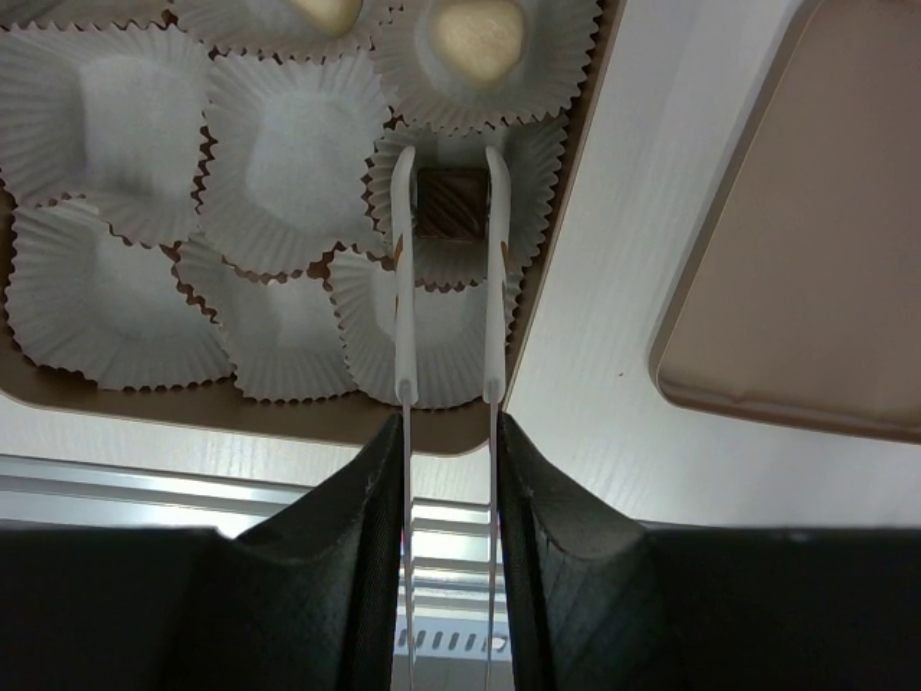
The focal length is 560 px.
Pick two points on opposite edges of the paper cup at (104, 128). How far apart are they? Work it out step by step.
Physical size ≈ 5.9 cm
Edges: (104, 30), (104, 218)
Size in pixels = 218 - 30 = 188 px
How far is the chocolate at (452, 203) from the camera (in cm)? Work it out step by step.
Physical size ≈ 2.5 cm
Edges: (452, 169), (452, 239)
Size in pixels = 239 - 169 = 70 px
Distance = focal length × physical size / size in pixels = 560 × 2.5 / 70 = 20.0 cm
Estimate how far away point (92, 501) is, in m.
0.287
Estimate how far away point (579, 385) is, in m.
0.277
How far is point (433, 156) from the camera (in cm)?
20.2
